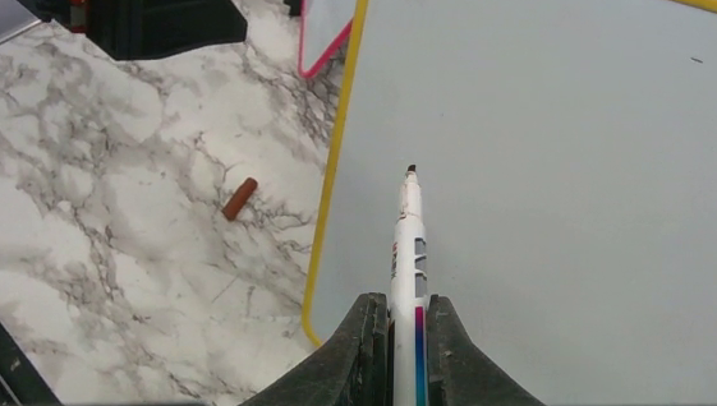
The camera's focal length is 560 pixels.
Find a small brown cap. Give the pixel, then the depth in millimeters.
column 239, row 199, 495 mm

